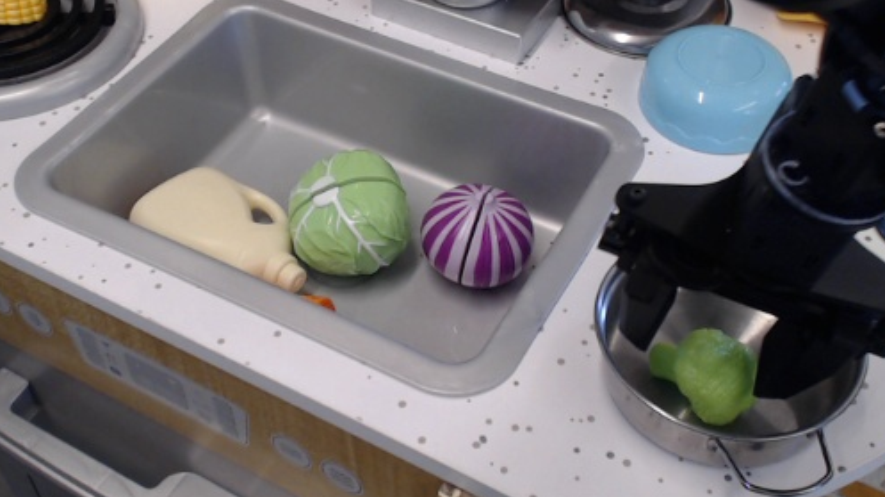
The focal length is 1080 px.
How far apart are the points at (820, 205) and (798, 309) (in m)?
0.068
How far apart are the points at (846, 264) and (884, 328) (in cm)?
2.7
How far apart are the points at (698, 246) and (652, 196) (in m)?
0.022
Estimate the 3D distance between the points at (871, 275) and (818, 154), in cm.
6.8
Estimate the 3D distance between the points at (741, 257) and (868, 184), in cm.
5.4
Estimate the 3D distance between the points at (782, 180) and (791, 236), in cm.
2.6
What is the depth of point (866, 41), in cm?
22.7
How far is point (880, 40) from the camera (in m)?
0.227
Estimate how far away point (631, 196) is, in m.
0.345
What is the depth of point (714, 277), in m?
0.355
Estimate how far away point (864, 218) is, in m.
0.296
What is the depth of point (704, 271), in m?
0.355
